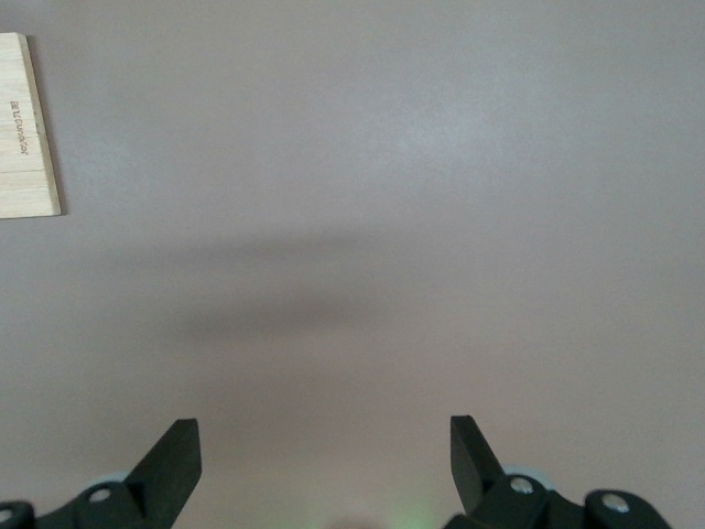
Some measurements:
So how far is the surface at <332, 120> from the surface at <351, 387>? Answer in cm. Digits only. Answer: 39
please estimate depth for the surface at <501, 282>
Answer in cm. Digits only. Answer: 61
distance camera the surface at <351, 387>
Answer in cm. Digits only. Answer: 65
From the camera, how far is the surface at <332, 120>? Answer in cm. Digits only. Answer: 57
